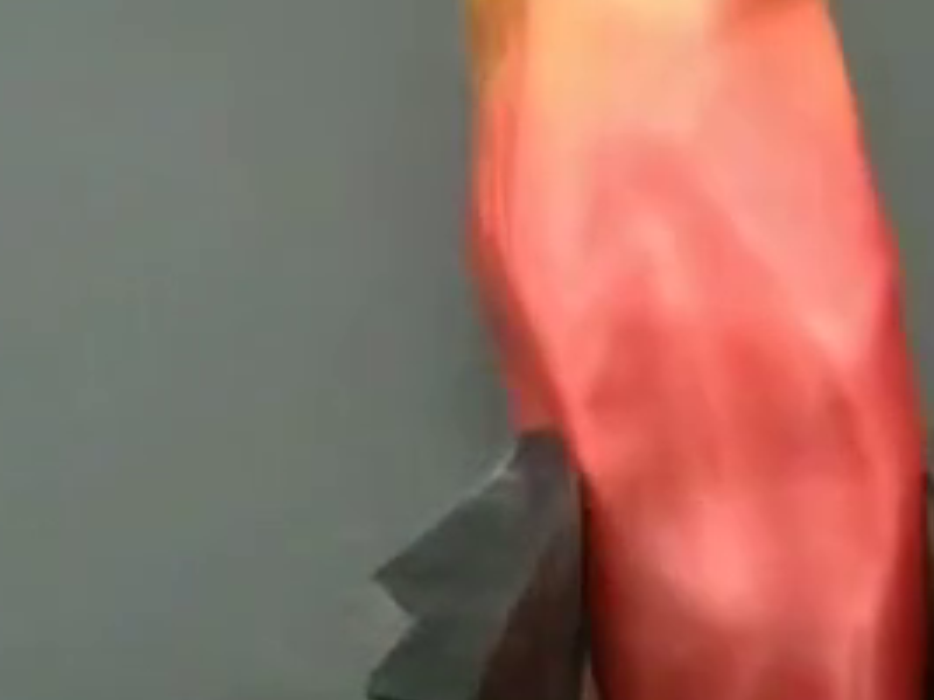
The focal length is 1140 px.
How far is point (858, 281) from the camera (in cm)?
9.5
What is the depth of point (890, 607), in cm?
8.9
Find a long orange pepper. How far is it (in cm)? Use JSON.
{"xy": [676, 215], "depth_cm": 9.5}
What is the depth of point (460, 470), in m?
0.13
